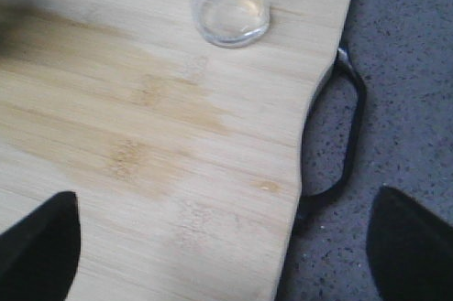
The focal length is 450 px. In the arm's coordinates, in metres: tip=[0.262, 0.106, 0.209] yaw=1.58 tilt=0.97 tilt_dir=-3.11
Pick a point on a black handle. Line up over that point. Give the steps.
Black handle: at (310, 204)
Spot straight below the gripper: (240, 289)
Gap right in the image ≈ 0.032 m
Gap up in the image ≈ 0.035 m
Image right, in the arm's axes = (cos(yaw), sin(yaw)) = (cos(1.58), sin(1.58)) = (-0.009, 1.000)
Image up, in the arm's axes = (-sin(yaw), cos(yaw)) = (-1.000, -0.009)
Move = gap right * image right + gap up * image up = 0.032 * (-0.009, 1.000) + 0.035 * (-1.000, -0.009) = (-0.035, 0.032) m
Target = tip + move = (0.262, 0.106) + (-0.035, 0.032) = (0.227, 0.138) m
Distance to move = sqrt((-0.035)^2 + 0.032^2) = 0.047 m
Lined up before the move (within 0.02 m)? 0.047 >= 0.02, so no
